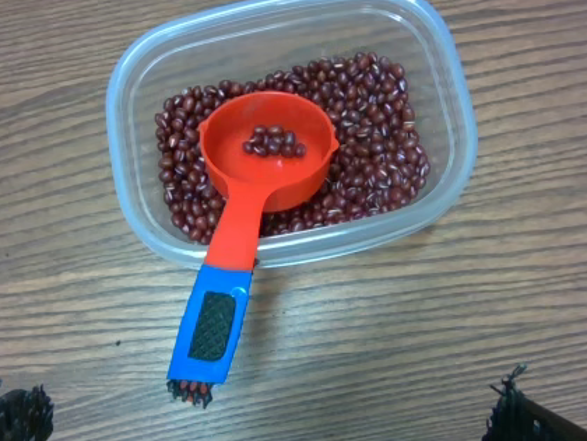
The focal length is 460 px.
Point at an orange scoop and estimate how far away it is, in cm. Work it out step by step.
Location: (281, 192)
Edge pixels: (213, 182), (324, 177)
Apparent span = √((324 - 213)² + (182 - 177)²) = 111 px
Actual span ≈ 5.2 cm
Distance from the camera = focal length × actual span / apparent span = 460 × 5.2 / 111 = 21.5 cm
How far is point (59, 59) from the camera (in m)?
0.289
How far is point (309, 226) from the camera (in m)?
0.234
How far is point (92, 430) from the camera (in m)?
0.256
